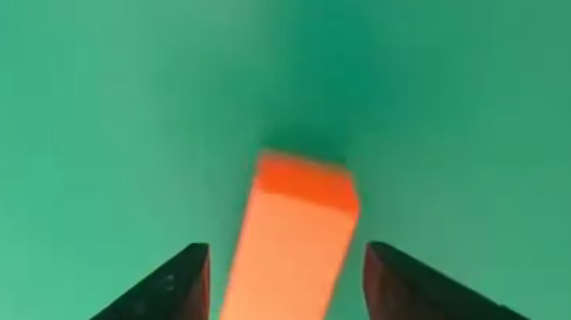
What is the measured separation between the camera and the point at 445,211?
0.157 m

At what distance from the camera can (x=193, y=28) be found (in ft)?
0.470

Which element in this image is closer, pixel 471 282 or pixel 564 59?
pixel 564 59

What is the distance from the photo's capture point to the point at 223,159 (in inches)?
6.11

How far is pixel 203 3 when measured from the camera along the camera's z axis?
14.1 centimetres

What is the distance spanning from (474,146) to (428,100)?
0.065 feet

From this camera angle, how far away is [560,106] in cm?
14.6

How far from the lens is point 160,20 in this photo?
0.470ft

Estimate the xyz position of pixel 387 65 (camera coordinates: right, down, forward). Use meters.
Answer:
(0.028, -0.027, 0.144)

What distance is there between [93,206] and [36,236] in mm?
25

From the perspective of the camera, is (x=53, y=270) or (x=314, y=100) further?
(x=53, y=270)

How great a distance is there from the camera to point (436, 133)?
15.0 centimetres

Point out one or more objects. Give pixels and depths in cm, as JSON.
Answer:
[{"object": "small red rectangular block", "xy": [285, 265], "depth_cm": 12.8}]

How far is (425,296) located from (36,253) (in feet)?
0.465

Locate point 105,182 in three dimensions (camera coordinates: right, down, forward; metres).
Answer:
(-0.059, 0.007, 0.159)

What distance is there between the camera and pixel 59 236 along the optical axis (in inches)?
6.55

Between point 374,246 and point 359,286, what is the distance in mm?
59

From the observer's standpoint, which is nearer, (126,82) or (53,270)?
(126,82)
